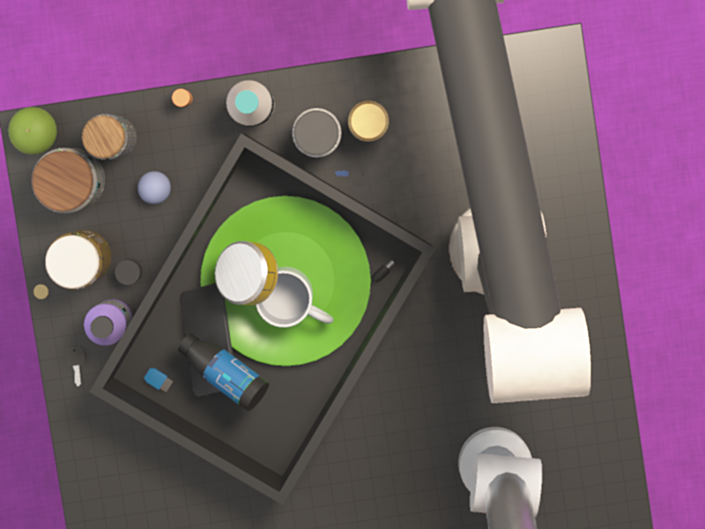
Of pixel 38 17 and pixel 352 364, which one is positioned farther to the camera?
pixel 38 17

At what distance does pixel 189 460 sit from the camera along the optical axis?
2515mm

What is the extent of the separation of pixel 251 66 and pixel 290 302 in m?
1.005

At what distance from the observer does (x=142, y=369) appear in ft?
8.212

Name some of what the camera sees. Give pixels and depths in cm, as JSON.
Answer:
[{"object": "bottle", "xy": [250, 103], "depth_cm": 231.0}]

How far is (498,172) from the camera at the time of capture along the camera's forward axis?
6.624 feet

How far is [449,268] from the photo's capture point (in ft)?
8.201

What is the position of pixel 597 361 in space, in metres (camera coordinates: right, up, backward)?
(0.343, -0.136, -2.509)

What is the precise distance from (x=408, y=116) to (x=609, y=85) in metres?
1.011

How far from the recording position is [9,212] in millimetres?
3408

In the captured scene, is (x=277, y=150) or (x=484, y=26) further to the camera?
(x=277, y=150)

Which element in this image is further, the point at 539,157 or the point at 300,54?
the point at 300,54

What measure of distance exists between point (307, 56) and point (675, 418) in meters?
0.990

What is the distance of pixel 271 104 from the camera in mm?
2388

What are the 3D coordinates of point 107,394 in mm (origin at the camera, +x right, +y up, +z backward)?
(-328, -174, -2387)

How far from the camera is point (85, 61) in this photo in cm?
339.0

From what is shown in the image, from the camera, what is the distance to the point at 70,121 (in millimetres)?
2483

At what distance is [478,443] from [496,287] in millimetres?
500
